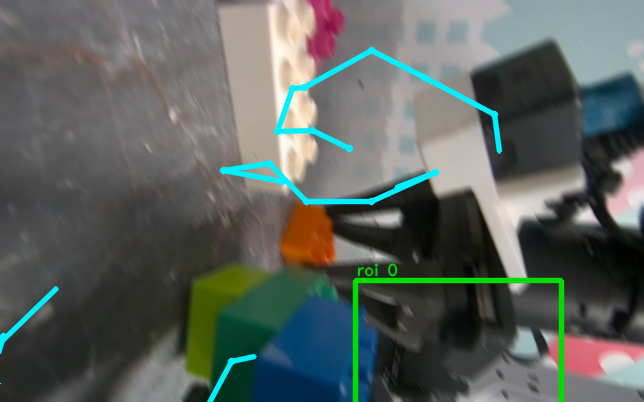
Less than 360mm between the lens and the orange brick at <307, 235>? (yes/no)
Yes
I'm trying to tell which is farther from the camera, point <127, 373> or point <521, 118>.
Point <521, 118>
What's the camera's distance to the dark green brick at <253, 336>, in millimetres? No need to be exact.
91mm
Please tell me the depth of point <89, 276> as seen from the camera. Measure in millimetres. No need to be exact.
72mm
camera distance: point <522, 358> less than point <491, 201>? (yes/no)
No
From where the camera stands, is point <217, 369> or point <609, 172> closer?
Point <217, 369>
